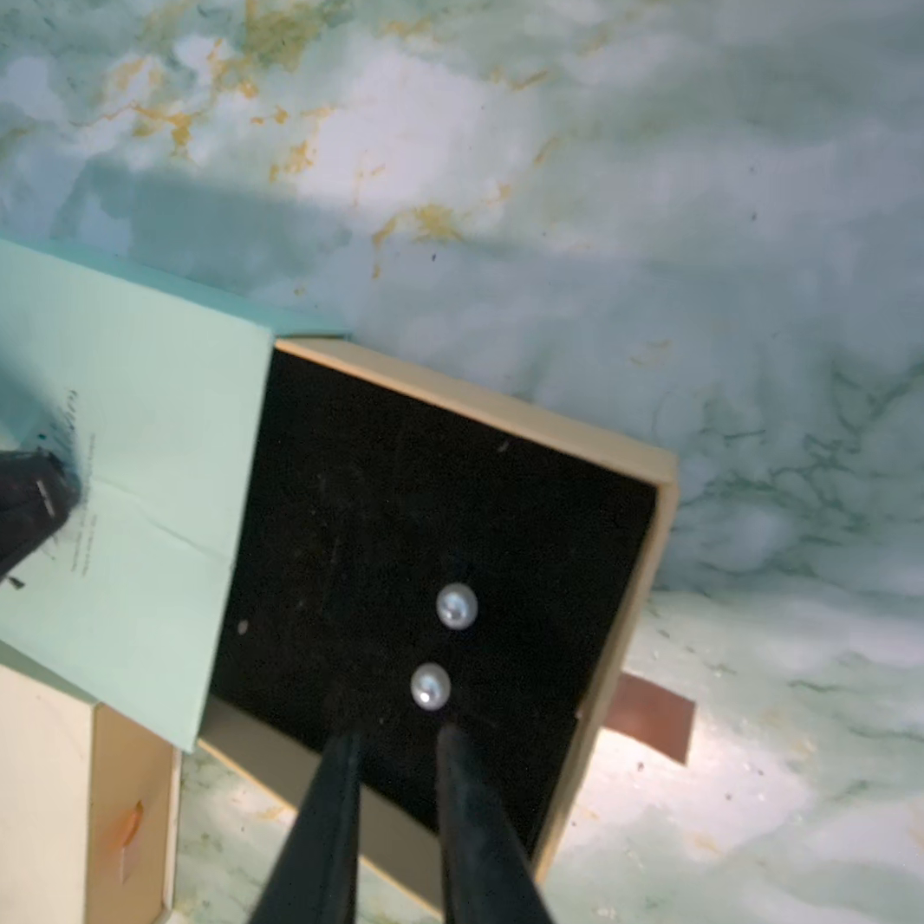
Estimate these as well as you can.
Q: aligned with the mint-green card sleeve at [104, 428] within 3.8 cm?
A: no
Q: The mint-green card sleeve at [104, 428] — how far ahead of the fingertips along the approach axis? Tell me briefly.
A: 5.4 cm.
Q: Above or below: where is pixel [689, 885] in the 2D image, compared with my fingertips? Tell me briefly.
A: Pixel [689, 885] appears below the fingertips in the 2D image.
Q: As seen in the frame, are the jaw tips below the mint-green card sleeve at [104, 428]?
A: Yes.
